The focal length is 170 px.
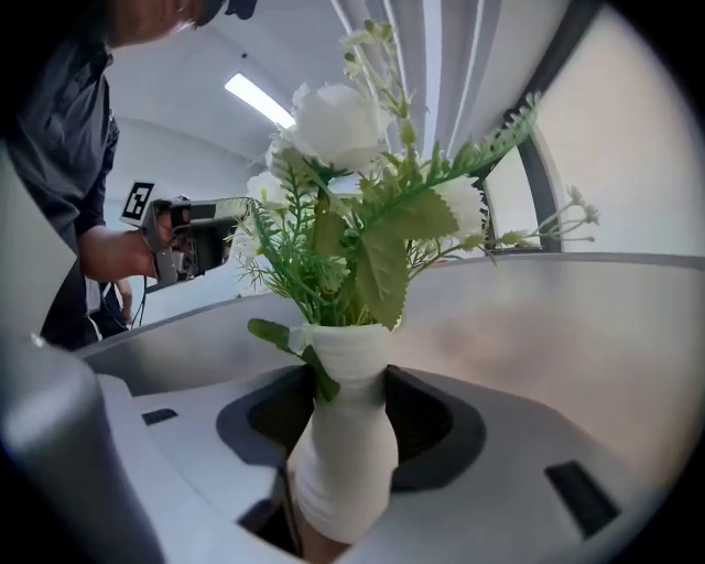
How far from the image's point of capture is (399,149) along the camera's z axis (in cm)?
120.4

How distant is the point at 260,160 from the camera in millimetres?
2439

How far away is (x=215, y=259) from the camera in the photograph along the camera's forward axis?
207mm

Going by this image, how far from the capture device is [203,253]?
0.195 m

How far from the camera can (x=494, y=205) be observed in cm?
114.1

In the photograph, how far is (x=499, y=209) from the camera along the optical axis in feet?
3.542

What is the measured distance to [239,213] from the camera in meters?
0.183
